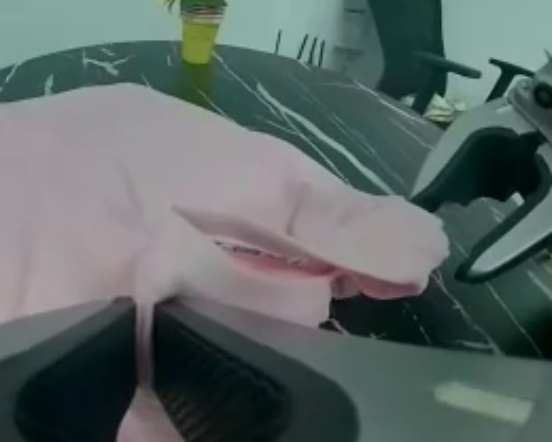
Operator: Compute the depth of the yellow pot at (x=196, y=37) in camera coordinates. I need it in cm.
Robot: 44.5 centimetres.
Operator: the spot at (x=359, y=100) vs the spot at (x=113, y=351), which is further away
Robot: The spot at (x=359, y=100).
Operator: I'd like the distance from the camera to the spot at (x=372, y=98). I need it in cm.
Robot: 55.6 centimetres.
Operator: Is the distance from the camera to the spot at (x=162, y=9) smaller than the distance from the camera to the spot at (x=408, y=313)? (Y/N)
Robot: N.
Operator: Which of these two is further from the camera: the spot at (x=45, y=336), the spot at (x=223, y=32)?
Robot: The spot at (x=223, y=32).
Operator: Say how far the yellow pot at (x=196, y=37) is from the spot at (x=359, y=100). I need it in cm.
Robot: 28.8 centimetres.
